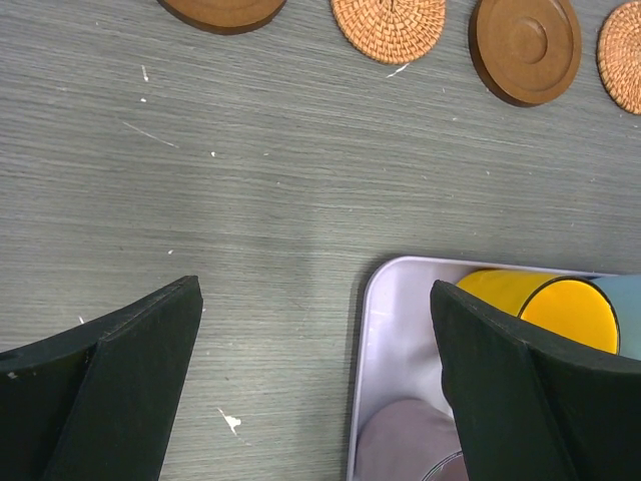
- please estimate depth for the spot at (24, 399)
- around 6.0 cm
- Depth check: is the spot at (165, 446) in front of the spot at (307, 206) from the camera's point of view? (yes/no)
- yes
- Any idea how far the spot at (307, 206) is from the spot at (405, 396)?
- around 16.7 cm
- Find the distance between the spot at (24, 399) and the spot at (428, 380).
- around 29.9 cm
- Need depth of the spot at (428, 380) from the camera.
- around 31.4 cm
